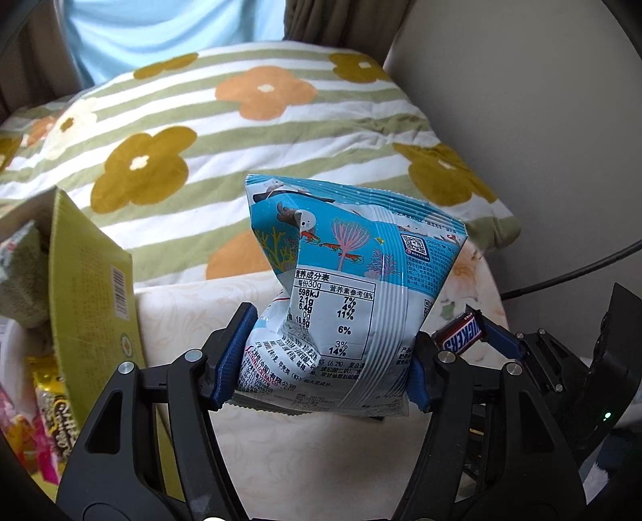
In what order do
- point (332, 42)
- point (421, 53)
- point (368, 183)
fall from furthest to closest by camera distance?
point (332, 42) > point (421, 53) > point (368, 183)

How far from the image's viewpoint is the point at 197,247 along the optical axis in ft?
1.25

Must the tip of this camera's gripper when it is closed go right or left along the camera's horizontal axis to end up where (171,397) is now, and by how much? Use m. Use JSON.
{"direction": "left", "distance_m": 0.042}

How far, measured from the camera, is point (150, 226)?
1.273 feet

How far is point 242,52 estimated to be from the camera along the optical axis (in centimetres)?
65.1

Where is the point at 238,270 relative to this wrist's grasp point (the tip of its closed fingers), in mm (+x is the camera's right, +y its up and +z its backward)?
(-125, -4, -231)

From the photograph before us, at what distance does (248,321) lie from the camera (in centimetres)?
9.4

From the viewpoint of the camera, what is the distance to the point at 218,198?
17.66 inches

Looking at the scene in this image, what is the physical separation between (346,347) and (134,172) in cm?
58.9

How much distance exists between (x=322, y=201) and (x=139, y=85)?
0.93m

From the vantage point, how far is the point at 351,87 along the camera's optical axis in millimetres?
673

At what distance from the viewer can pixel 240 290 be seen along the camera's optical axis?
21.6 cm

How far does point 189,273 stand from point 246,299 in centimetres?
20.2

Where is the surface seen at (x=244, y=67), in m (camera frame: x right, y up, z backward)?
(-0.250, 0.577, -0.623)

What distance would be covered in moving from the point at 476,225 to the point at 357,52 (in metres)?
0.88

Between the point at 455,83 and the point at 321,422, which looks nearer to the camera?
the point at 321,422

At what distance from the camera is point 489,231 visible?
45.6 cm

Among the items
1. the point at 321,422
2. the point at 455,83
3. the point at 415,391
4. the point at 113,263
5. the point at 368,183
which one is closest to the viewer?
the point at 415,391

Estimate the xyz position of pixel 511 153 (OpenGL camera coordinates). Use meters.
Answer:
(0.562, 0.271, -0.533)

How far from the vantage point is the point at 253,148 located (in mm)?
517

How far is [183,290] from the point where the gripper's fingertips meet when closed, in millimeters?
154

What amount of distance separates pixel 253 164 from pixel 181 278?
0.28 metres

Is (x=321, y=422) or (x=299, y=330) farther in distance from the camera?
(x=321, y=422)

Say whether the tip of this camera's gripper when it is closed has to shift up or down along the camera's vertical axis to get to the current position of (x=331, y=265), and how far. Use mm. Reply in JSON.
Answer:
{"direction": "up", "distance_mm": 28}

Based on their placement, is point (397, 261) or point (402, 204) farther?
point (402, 204)

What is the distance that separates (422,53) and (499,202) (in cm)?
72.3

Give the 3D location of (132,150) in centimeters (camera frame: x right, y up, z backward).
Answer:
(-46.7, 23.5, -44.7)
